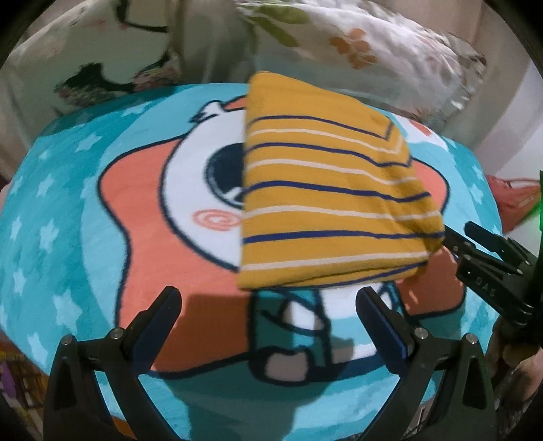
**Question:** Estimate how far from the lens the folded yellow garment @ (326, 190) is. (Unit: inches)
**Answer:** Approximately 6.6 inches

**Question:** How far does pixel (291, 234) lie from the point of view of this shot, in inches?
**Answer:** Approximately 6.1 inches

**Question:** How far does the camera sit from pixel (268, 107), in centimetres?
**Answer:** Approximately 20.0 centimetres

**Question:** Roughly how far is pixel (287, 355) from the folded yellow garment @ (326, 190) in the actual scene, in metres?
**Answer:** Approximately 0.146 metres

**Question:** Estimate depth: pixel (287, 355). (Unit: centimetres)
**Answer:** Approximately 15.6 centimetres

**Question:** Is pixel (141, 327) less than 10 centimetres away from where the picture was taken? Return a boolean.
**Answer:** True

